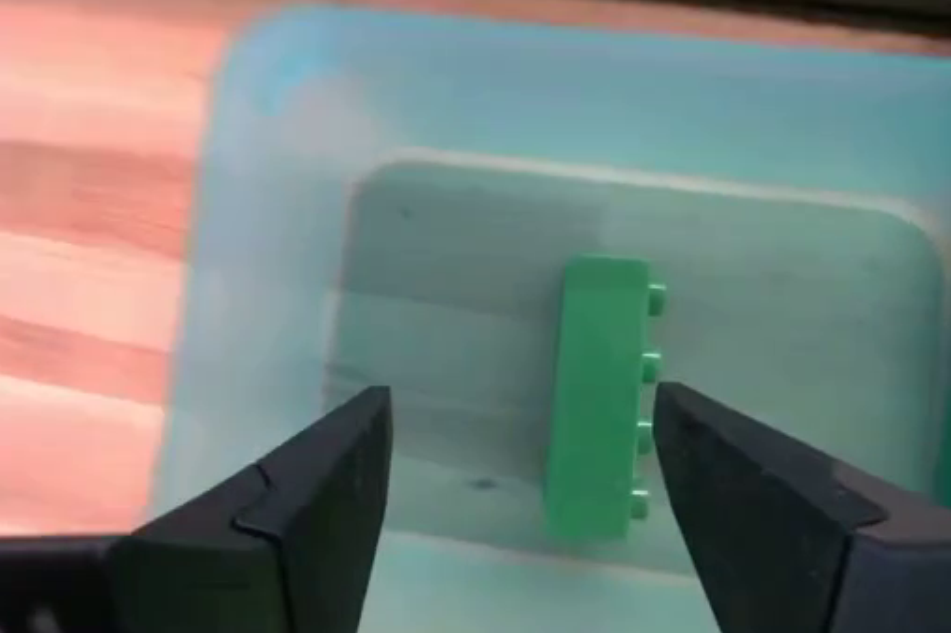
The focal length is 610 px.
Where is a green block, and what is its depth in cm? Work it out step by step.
Pixel: (596, 497)
Endpoints: (591, 540), (617, 258)
Span in the image = √((617 - 591)² + (540 - 258)²) = 283 px
Actual span ≈ 7.0 cm
Depth = focal length · actual span / span in the image = 610 · 7.0 / 283 = 15.1 cm
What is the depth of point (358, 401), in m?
0.10
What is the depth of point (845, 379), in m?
0.17
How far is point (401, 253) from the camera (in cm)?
18.0
